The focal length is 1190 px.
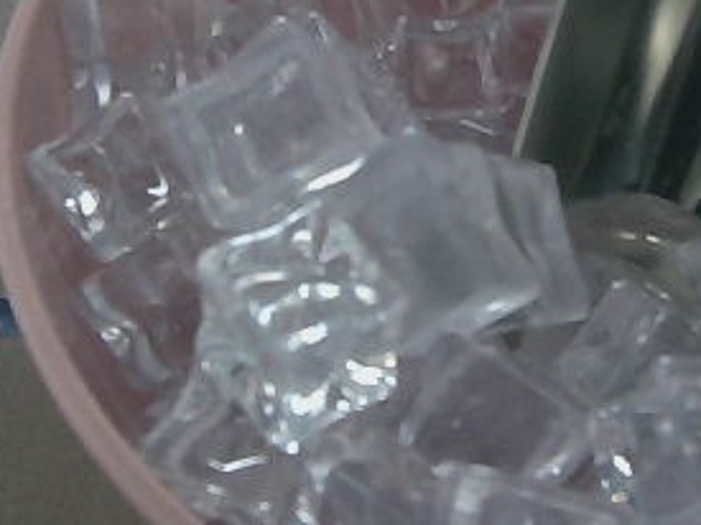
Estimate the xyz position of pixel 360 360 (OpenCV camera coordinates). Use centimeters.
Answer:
(0.2, 1.4, 16.8)

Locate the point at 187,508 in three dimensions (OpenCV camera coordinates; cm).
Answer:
(-1.7, 2.7, 13.3)

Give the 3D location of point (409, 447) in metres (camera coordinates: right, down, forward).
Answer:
(0.008, 0.024, 0.160)

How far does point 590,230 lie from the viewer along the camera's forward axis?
194 millimetres

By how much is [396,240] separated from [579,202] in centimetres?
3.8

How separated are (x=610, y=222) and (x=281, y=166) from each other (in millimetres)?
55

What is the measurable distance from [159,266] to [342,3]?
79mm

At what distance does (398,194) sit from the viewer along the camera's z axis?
0.19m

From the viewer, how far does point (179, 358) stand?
0.575 ft

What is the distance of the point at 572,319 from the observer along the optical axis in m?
0.18

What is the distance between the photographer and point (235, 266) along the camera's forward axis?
7.01 inches

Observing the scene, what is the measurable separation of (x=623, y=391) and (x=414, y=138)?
0.05 m

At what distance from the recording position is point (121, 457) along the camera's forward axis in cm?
13.6

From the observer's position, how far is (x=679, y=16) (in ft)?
0.62

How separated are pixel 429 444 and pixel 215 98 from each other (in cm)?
7.1

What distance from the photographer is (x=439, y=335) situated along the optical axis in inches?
6.73

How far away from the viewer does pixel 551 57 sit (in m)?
0.20

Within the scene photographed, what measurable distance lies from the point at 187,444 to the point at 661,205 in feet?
0.29
